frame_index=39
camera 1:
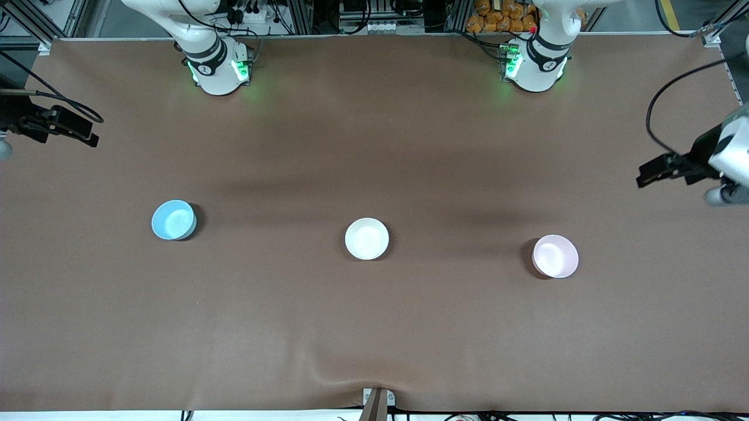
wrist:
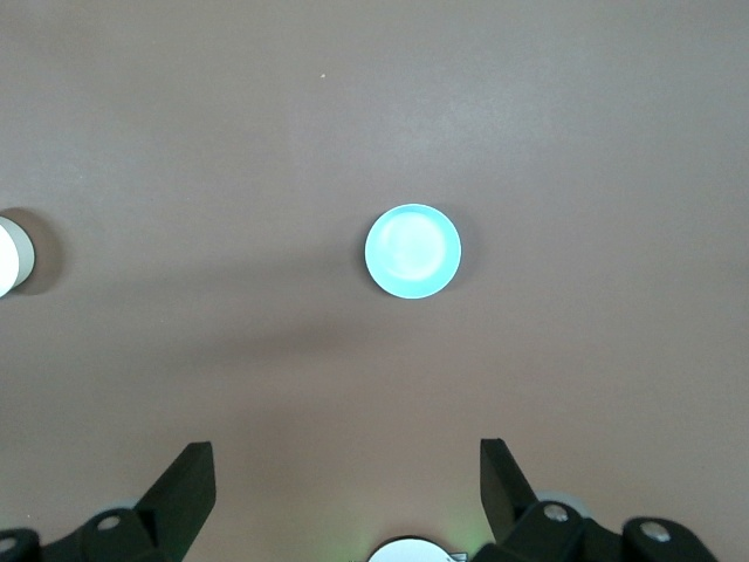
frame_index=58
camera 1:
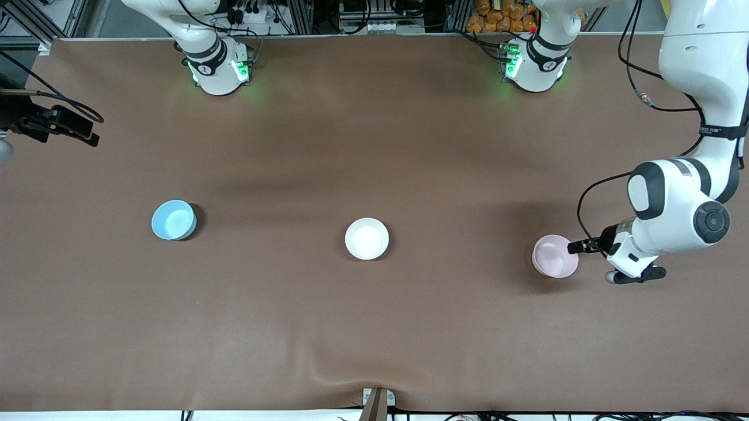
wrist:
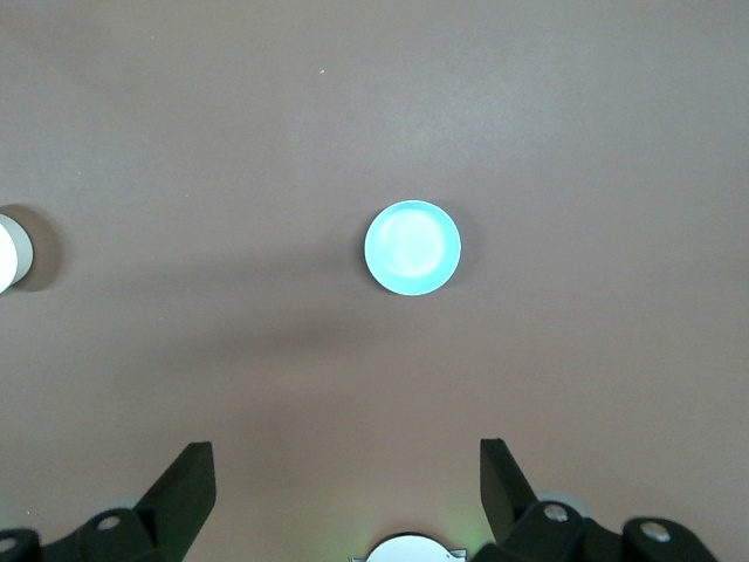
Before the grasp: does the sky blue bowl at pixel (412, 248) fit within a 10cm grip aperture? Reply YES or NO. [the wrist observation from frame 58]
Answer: NO
